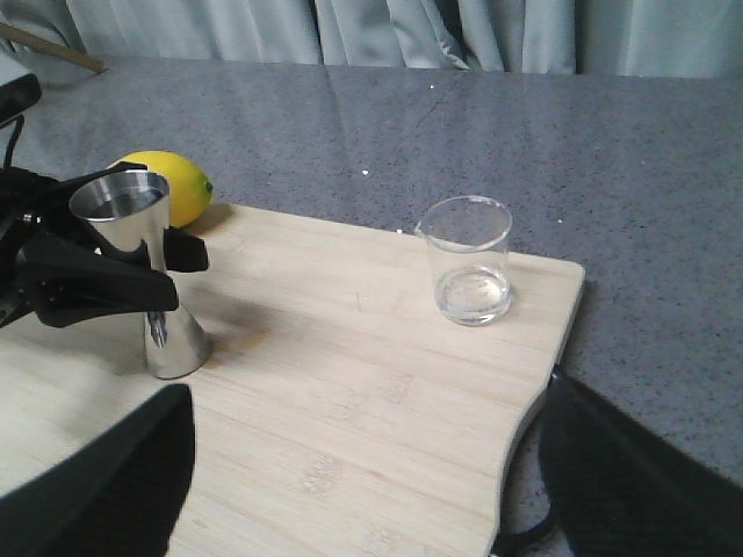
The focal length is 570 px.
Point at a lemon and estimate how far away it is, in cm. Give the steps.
Position in the image: (192, 188)
Endpoints: (143, 151), (201, 213)
Size in pixels = √((201 − 143)² + (213 − 151)²) = 85 px
Real size ≈ 6.2 cm
Depth = focal length × real size / size in pixels = 570 × 6.2 / 85 = 41.6 cm
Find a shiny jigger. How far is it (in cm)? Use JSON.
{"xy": [124, 205], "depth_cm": 29.9}
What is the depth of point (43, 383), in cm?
35.2
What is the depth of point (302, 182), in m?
0.527
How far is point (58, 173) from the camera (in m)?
0.631
